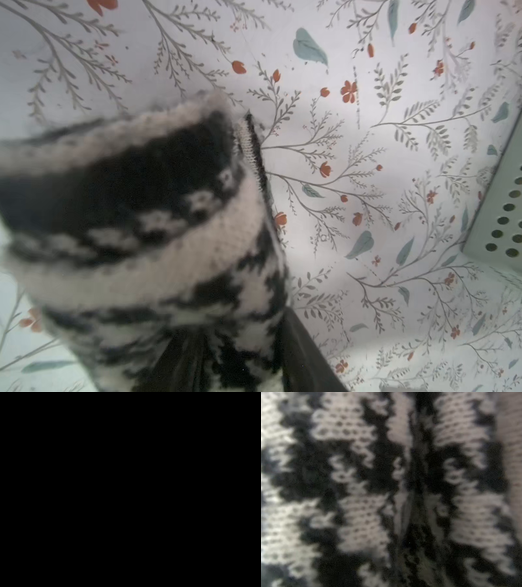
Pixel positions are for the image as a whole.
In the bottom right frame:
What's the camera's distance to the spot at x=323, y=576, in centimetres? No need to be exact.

~4 centimetres

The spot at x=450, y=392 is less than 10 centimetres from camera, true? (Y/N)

Y

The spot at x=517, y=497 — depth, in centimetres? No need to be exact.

~7 centimetres

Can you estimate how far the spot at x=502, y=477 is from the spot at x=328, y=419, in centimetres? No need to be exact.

~6 centimetres

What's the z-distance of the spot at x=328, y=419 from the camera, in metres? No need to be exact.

~0.04 metres

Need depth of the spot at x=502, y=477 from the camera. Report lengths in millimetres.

~66 millimetres

